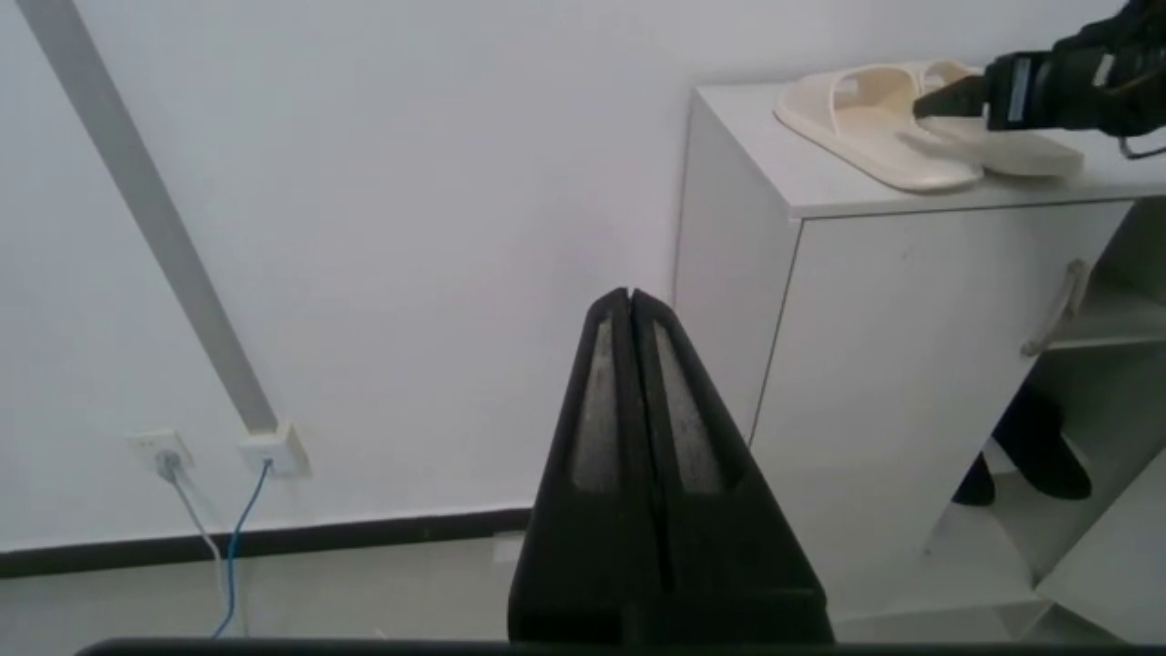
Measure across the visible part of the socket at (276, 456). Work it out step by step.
Real size ≈ 8.3 cm
Edges: (253, 467), (301, 446)
Apparent size = √((301 - 253)² + (467 - 446)²) = 52 px
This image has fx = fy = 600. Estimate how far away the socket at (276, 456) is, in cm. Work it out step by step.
Depth = focal length × real size / apparent size = 600 × 8.3 / 52 = 95.8 cm
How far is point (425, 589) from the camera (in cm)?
106.4
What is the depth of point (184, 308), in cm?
76.1
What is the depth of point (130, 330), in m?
0.791
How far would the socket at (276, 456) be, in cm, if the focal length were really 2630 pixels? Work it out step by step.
Depth = focal length × real size / apparent size = 2630 × 8.3 / 52 = 419.8 cm
